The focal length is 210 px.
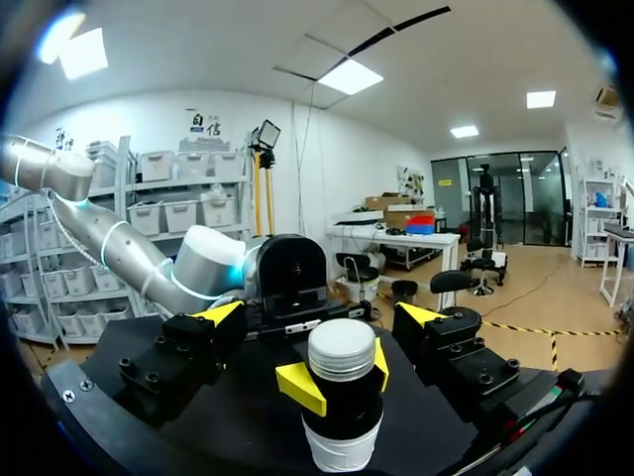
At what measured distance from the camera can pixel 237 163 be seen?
1.567 m

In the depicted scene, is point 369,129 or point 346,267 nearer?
point 346,267

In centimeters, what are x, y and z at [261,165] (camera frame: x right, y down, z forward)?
(-58.0, -68.6, 181.3)

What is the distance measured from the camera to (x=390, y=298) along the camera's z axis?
2.078m

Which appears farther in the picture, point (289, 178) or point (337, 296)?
point (289, 178)

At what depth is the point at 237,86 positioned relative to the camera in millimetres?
1731

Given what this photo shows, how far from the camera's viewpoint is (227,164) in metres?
1.516

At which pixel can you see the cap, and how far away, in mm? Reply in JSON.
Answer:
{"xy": [342, 349], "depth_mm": 103}

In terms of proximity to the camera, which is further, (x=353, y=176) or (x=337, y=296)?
(x=353, y=176)

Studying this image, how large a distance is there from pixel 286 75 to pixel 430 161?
13.315 ft

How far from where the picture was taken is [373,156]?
10.314 feet

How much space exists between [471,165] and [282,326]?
516.0cm

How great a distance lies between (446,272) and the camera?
113.3 centimetres

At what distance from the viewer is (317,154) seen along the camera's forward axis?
2512 mm

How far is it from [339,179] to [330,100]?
1111 mm

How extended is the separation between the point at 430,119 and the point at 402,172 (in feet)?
3.950

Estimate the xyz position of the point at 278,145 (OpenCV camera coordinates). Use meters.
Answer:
(-0.506, -1.068, 2.194)

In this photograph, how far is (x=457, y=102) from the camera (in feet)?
6.605
